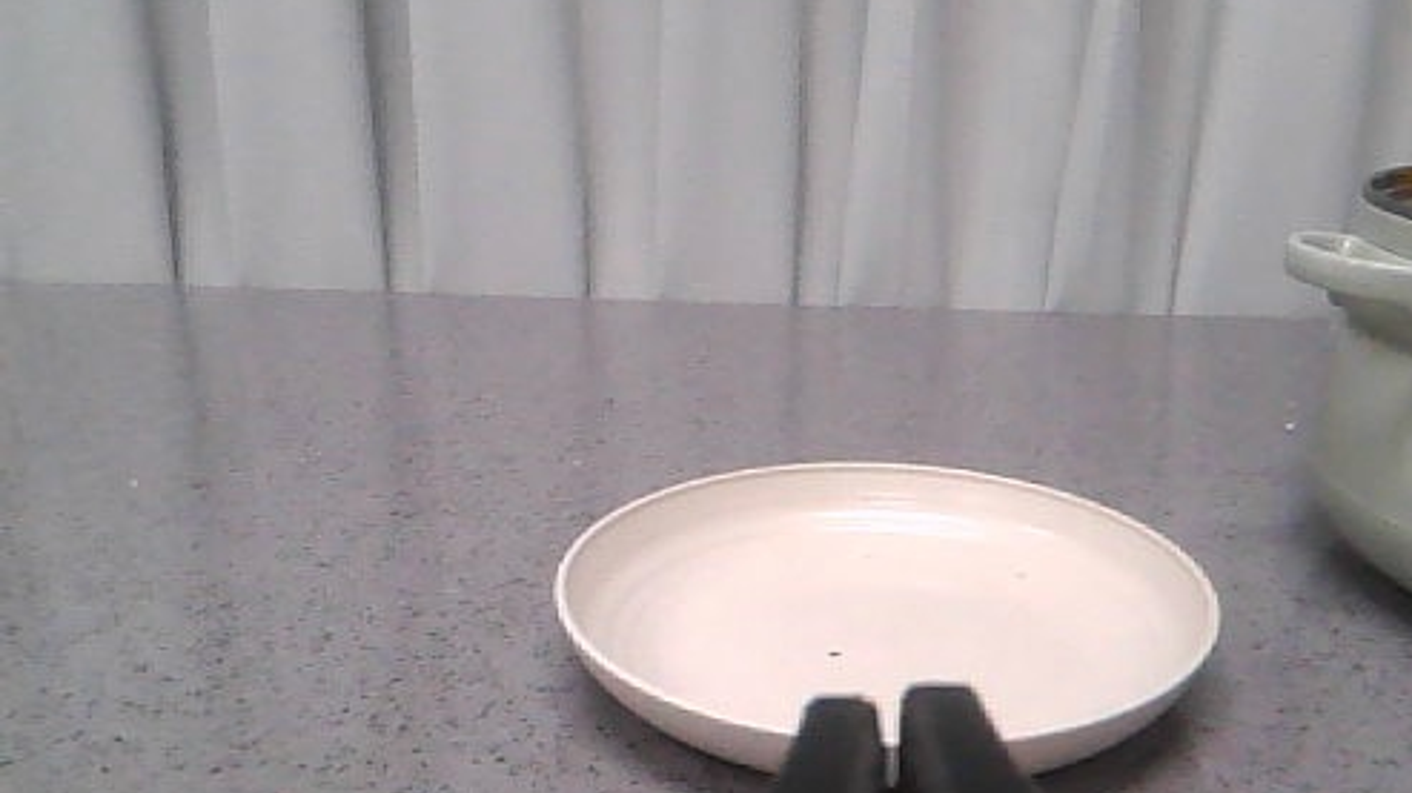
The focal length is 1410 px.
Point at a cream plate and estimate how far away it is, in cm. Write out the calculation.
Pixel: (734, 596)
Opposite edges: (562, 616), (1218, 616)
Size in the image = 1218 - 562 = 656 px
Real size: about 18.7 cm
Distance from the camera = focal length * real size / size in the image = 1410 * 18.7 / 656 = 40.2 cm
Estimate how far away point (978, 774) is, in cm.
9.9
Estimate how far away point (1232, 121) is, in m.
0.87
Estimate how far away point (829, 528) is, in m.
0.49
